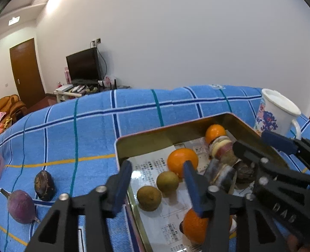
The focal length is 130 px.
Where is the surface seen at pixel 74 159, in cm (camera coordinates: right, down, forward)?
(-13.6, 5.4, 18.5)

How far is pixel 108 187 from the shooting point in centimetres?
7.6

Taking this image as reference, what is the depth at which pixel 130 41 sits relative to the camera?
1.160 meters

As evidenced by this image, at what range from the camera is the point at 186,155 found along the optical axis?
15.1 centimetres

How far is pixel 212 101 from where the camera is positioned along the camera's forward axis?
0.246 metres

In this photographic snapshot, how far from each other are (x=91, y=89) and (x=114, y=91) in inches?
56.55

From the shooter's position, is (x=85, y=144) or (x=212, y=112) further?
(x=212, y=112)

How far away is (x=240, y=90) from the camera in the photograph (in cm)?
27.4

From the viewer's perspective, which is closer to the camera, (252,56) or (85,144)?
(85,144)

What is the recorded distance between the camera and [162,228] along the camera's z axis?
10.8 centimetres

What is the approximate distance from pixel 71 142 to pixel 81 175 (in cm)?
7.1

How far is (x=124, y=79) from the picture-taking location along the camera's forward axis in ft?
4.795

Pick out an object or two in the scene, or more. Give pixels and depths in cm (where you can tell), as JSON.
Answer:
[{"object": "dark wrinkled fruit", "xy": [44, 185]}, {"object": "purple radish-like root", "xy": [21, 206]}, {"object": "blue checked cloth", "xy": [75, 135], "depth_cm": 20.4}]

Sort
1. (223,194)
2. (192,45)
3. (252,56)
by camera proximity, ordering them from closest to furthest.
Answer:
(223,194) → (252,56) → (192,45)

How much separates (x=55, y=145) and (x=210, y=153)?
0.269 meters

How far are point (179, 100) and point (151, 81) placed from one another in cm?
116.3

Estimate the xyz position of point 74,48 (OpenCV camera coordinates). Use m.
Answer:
(-1.316, -1.275, 1.555)

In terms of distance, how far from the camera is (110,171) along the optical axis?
0.567 ft
